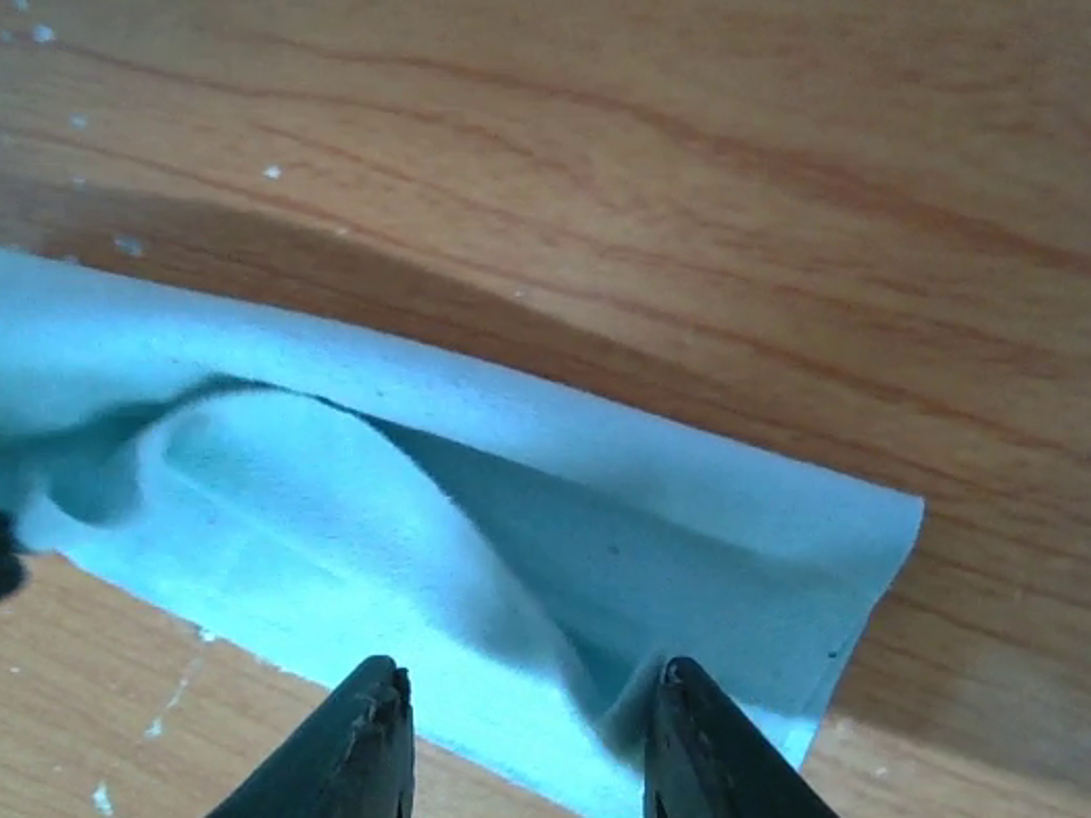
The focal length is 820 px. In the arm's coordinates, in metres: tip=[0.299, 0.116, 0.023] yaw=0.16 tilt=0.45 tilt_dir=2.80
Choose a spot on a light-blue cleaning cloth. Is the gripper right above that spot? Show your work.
Light-blue cleaning cloth: at (326, 491)
Going straight down, the gripper lands at: (563, 643)
Gap right in the picture: about -0.033 m
Gap up in the picture: about 0.017 m
Picture right, in the arm's axes = (cos(yaw), sin(yaw)) = (cos(0.16), sin(0.16)) = (0.987, 0.159)
Picture up, in the arm's axes = (-sin(yaw), cos(yaw)) = (-0.159, 0.987)
Move = gap right * picture right + gap up * picture up = -0.033 * (0.987, 0.159) + 0.017 * (-0.159, 0.987) = (-0.035, 0.012) m
Target = tip + move = (0.299, 0.116) + (-0.035, 0.012) = (0.264, 0.128) m
Length of the move = sqrt((-0.035)^2 + 0.012^2) = 0.037 m
Lined up (within 0.02 m)? 0.037 >= 0.02, so no
